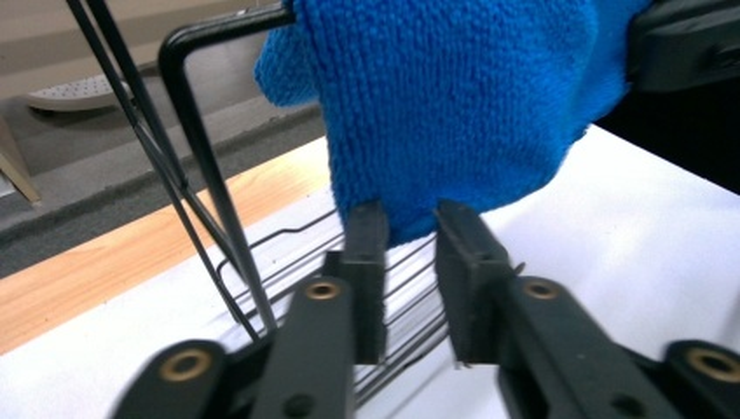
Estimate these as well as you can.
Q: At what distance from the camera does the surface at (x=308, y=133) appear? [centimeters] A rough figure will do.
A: Somewhere near 152 centimeters.
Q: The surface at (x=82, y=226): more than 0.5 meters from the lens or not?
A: yep
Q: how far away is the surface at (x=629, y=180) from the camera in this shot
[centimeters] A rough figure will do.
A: Looks like 46 centimeters.
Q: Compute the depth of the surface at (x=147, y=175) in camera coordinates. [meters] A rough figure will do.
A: 1.30 meters, roughly.
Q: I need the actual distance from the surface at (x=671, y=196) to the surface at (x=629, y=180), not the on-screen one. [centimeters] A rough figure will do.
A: roughly 5 centimeters
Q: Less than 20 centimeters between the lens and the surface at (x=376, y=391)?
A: nope
